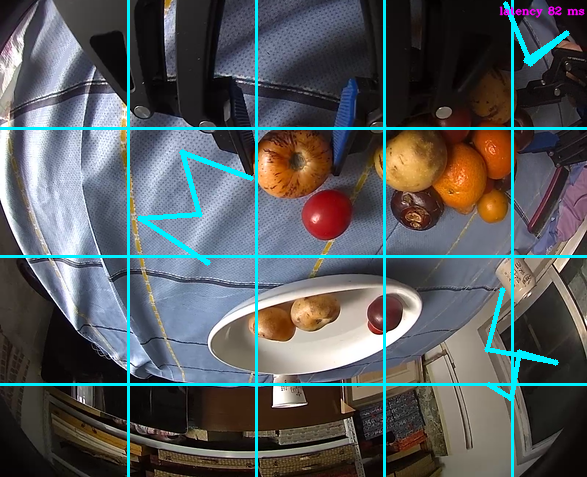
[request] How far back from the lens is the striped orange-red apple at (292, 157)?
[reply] Roughly 105 millimeters
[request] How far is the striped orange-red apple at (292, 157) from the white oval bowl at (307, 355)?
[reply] Roughly 319 millimeters
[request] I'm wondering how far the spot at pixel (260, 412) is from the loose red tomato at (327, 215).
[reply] Roughly 1258 millimeters
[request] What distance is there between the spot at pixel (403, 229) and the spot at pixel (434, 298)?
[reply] Roughly 199 millimeters
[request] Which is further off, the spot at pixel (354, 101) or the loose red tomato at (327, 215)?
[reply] The loose red tomato at (327, 215)
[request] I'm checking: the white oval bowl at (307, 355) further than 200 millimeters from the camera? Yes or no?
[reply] Yes
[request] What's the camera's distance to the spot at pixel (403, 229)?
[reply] Roughly 181 millimeters
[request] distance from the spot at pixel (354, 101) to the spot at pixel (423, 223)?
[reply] Roughly 109 millimeters
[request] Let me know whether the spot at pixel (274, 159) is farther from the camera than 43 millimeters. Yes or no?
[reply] Yes
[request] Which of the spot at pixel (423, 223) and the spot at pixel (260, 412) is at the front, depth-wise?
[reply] The spot at pixel (423, 223)
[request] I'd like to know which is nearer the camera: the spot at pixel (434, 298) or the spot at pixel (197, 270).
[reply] The spot at pixel (197, 270)
